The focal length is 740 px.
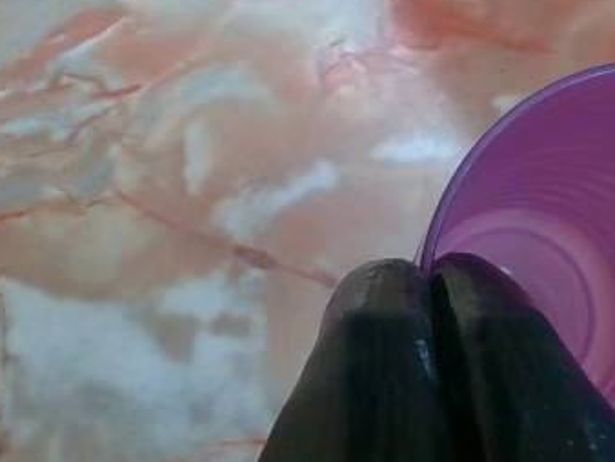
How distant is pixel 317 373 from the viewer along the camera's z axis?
70 mm

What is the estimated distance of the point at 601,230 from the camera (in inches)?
5.87

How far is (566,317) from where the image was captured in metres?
0.163

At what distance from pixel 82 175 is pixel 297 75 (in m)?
0.069

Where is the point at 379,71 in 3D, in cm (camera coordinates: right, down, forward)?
(2.2, -4.8, 22.3)

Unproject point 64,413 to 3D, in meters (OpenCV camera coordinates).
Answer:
(-0.064, 0.048, 0.200)

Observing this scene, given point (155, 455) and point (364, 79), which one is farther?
point (364, 79)

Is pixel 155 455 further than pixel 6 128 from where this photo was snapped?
No

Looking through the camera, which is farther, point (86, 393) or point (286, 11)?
point (286, 11)

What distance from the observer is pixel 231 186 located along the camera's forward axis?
215 mm

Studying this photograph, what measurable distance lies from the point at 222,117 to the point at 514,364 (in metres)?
0.167

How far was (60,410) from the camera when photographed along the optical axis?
20.0cm

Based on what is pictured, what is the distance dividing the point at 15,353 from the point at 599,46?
19.2 cm

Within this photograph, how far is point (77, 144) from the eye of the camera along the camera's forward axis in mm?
221

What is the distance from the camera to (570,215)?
0.497 feet

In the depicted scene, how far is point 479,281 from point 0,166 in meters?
0.176

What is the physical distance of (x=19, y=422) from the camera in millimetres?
200

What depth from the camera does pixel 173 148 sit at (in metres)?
0.219

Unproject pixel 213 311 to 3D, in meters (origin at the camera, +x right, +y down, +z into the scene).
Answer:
(-0.025, 0.022, 0.205)

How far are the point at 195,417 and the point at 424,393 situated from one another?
142 mm

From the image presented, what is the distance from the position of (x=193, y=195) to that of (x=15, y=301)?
5.6 cm
